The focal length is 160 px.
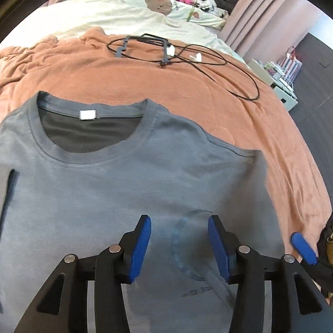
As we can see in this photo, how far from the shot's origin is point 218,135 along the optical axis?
262mm

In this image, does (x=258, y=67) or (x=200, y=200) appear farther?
(x=258, y=67)

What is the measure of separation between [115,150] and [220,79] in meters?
0.289

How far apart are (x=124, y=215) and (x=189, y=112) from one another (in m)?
0.193

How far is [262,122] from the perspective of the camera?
11.79 inches

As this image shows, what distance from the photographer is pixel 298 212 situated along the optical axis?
224mm

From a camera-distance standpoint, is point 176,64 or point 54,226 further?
point 176,64

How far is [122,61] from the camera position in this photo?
0.245 metres

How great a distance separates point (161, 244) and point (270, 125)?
354mm

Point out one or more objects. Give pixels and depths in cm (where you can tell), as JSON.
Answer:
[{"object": "white label", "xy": [87, 115], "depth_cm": 19.5}, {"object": "grey T-shirt", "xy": [115, 194], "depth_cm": 16.4}, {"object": "cream quilt", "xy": [100, 18]}, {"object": "orange blanket", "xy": [202, 102], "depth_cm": 27.0}]

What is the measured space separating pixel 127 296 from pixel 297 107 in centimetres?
161.9

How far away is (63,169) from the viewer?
157mm

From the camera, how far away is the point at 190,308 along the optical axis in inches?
4.56

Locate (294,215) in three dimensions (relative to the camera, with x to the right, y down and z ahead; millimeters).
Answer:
(250, 93, 221)

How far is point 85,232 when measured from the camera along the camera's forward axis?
0.439 feet

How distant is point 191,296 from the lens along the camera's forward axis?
0.410ft

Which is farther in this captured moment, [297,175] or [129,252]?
[297,175]

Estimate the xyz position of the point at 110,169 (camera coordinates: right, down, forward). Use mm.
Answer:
(-65, 3, 176)
